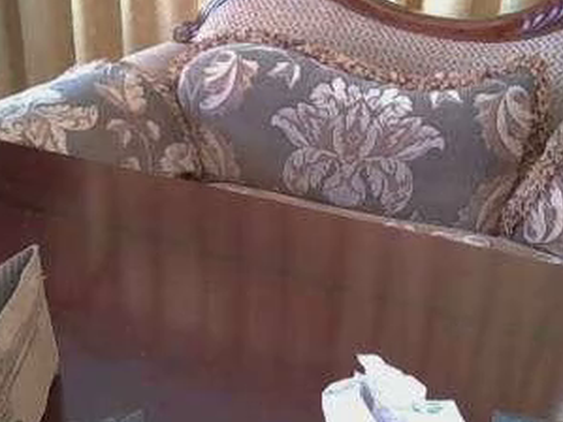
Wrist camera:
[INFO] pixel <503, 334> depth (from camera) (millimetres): 314
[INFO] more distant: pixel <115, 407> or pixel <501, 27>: pixel <501, 27>
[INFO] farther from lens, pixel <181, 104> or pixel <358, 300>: pixel <181, 104>
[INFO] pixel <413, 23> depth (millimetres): 1511
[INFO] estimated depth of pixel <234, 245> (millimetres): 379
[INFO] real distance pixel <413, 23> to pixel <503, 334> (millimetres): 1283
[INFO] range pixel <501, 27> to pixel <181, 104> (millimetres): 648
